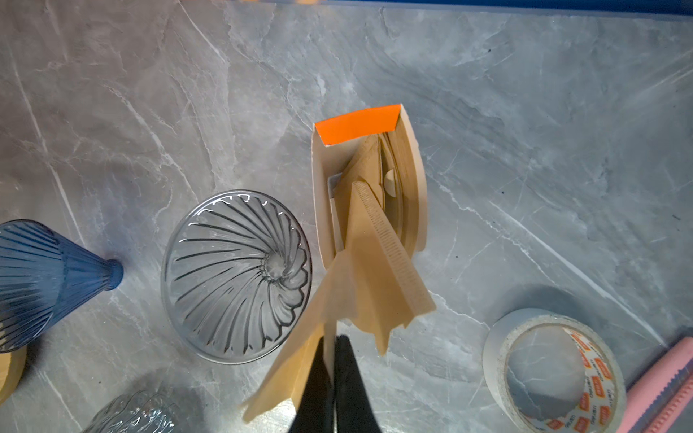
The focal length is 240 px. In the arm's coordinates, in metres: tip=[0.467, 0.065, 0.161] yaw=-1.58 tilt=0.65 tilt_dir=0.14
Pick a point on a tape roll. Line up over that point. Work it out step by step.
Tape roll: pixel (595, 415)
Going straight down, the gripper lands at: (352, 292)
Offset right in the picture ≈ 0.189 m
Offset up in the picture ≈ -0.082 m
Picture right, in the arm's axes = (cos(yaw), sin(yaw)) = (cos(-1.58), sin(-1.58)) = (-0.009, -1.000)
Picture up, in the arm's axes = (-sin(yaw), cos(yaw)) = (1.000, -0.009)
Move = offset right × picture right + offset up × picture up = 0.189 × (-0.009, -1.000) + (-0.082) × (1.000, -0.009) = (-0.084, -0.188) m
Target = tip + move = (0.467, 0.065) + (-0.084, -0.188) = (0.383, -0.123) m
Length of the move = √((-0.084)² + (-0.188)²) = 0.206 m
Lined up to begin with (within 0.02 m)? 0.206 ≥ 0.02, so no
